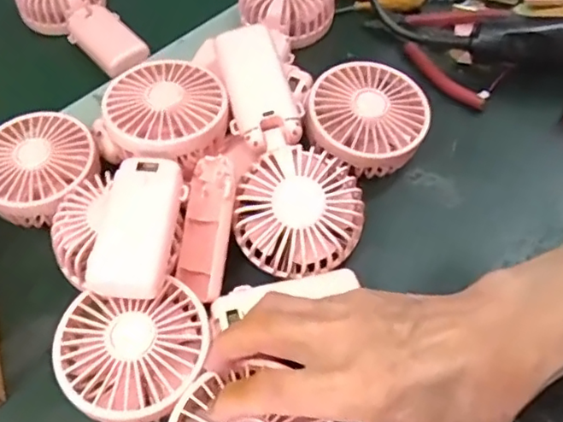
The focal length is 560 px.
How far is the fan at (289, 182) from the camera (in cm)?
39.3
